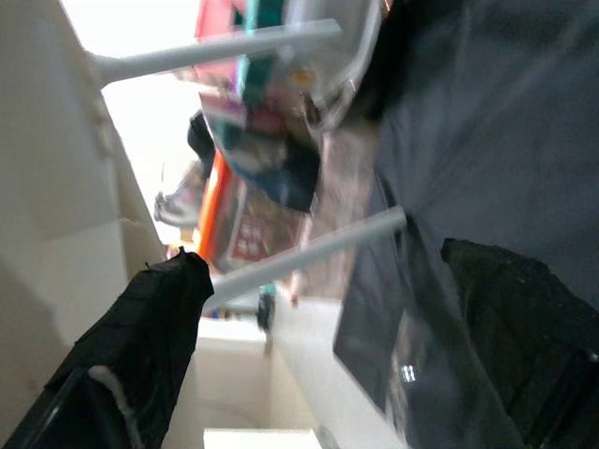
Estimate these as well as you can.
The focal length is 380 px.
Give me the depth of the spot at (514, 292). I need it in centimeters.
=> It's 7.6 centimeters away.
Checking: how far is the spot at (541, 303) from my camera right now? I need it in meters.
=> It's 0.070 meters away.
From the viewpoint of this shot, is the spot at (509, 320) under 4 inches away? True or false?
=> True.
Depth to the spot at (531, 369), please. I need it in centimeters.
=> That's 6.7 centimeters.
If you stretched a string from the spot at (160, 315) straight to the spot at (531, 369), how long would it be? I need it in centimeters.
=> About 6.8 centimeters, straight-line.
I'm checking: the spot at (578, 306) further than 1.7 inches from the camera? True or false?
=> True.
